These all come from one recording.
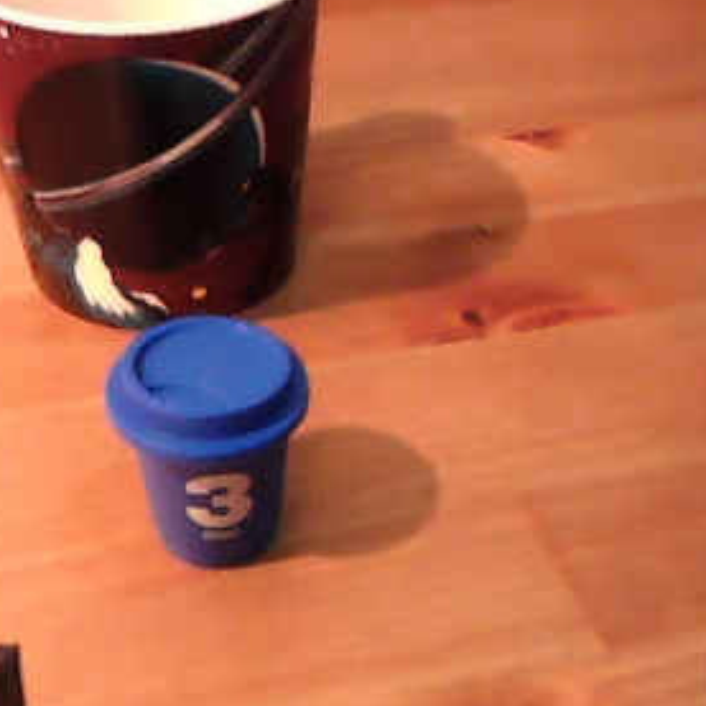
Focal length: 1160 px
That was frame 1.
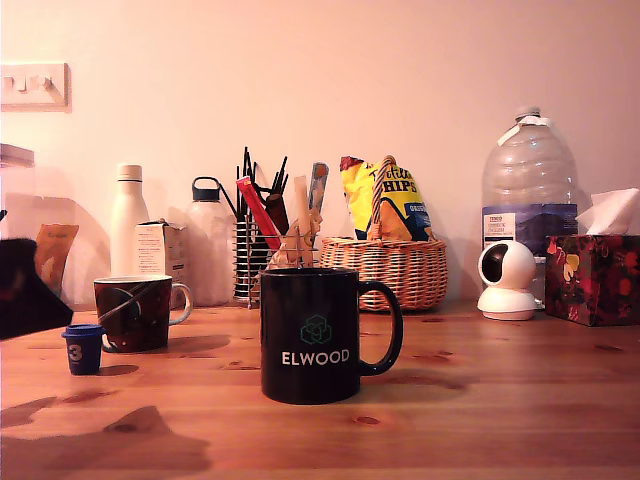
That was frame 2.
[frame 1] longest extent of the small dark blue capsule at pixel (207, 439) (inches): 1.9
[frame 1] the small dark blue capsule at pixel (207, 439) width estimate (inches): 1.1
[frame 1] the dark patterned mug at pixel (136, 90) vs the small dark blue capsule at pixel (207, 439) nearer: small dark blue capsule
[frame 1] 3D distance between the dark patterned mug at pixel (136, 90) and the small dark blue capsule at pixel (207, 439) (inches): 3.2
